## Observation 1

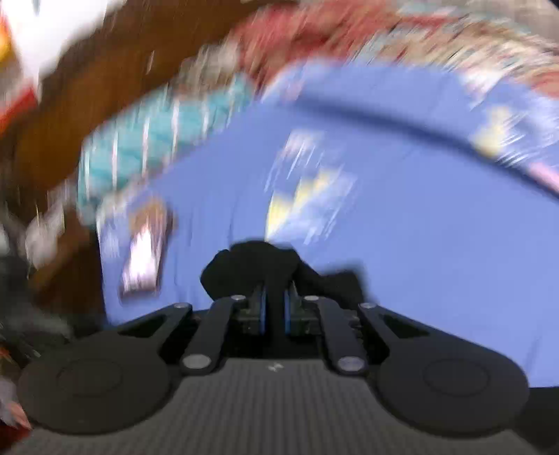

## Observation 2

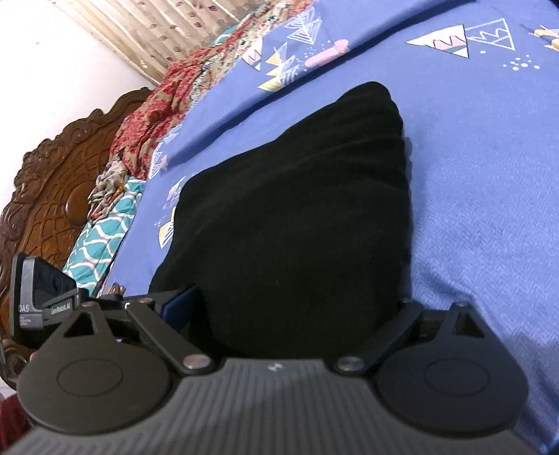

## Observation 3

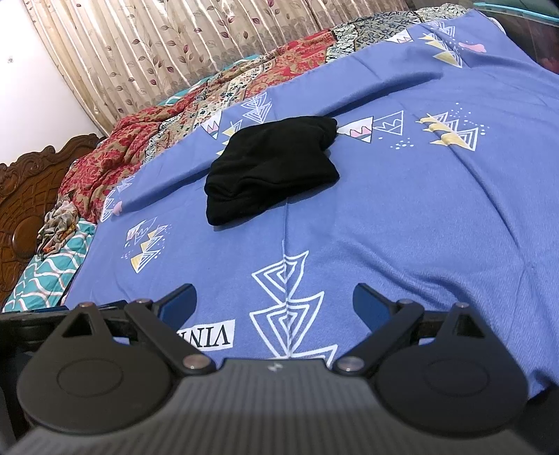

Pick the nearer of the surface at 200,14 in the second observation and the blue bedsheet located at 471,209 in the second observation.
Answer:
blue bedsheet located at 471,209 in the second observation
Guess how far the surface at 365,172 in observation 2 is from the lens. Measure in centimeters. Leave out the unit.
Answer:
12.9
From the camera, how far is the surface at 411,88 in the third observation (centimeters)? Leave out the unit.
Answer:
45.9
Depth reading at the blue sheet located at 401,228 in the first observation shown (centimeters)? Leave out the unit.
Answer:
27.3
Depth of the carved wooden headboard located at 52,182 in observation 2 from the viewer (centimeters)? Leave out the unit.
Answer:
83.6
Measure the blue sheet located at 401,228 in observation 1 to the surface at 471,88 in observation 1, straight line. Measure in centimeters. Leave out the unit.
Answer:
27.1
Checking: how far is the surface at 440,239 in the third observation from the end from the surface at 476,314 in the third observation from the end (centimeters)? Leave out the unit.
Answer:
9.5
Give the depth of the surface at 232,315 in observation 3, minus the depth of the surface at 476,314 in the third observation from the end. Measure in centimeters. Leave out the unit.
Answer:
10.0
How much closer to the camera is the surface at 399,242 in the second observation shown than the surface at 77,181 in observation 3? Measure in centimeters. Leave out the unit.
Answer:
79.1
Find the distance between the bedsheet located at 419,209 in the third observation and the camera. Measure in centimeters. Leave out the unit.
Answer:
24.5
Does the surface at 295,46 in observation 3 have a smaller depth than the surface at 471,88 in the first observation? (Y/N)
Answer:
N
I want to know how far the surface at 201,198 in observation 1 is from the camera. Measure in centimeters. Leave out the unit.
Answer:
44.0
